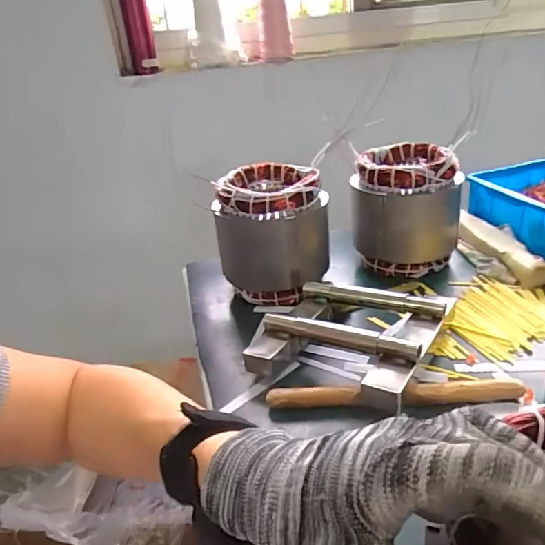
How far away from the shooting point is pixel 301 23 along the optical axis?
1.173m

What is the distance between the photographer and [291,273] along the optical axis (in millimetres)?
677

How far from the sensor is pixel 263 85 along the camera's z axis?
1078mm

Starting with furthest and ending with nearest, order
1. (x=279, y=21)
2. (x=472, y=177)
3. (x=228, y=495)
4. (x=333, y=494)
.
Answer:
(x=279, y=21)
(x=472, y=177)
(x=228, y=495)
(x=333, y=494)

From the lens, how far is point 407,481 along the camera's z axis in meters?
0.164

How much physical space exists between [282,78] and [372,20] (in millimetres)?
319

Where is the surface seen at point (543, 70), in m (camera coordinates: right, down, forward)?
(0.781, -0.583, 1.377)

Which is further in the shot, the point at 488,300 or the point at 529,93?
the point at 529,93

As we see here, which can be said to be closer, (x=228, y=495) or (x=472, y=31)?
(x=228, y=495)

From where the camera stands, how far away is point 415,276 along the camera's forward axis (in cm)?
69.6

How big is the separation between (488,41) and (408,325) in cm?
109.8

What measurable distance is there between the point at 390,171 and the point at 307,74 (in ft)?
1.683

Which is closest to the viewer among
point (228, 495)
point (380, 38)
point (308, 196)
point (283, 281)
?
point (228, 495)

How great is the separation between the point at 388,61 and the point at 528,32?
1.362ft

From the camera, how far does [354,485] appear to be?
0.175 meters

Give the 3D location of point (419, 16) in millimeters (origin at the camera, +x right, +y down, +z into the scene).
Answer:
(364, -632, 1193)

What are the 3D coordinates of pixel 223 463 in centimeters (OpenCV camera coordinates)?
(-2.3, 9.1, 22.9)

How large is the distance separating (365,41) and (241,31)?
11.92 inches

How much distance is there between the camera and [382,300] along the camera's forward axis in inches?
22.23

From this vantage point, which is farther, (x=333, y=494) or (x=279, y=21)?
(x=279, y=21)

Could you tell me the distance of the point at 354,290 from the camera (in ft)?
1.921

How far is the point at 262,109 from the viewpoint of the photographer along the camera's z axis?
1109 mm

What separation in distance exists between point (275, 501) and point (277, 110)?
99.9cm
